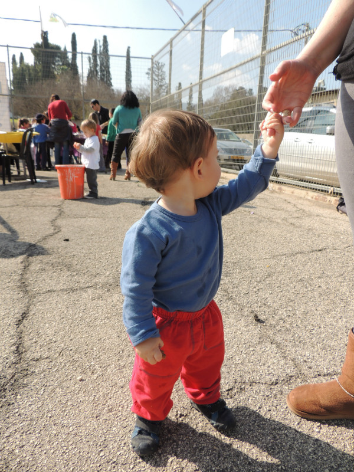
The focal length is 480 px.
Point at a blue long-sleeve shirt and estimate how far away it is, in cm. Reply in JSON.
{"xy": [182, 252], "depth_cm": 97.0}
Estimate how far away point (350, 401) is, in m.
1.071
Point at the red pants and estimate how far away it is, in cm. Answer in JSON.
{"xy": [180, 360], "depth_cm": 100.3}
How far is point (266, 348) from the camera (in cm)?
131.6
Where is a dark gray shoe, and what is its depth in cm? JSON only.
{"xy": [217, 415], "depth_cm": 106.1}
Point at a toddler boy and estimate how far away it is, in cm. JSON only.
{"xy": [182, 266], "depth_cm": 97.4}
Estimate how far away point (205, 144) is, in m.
0.976
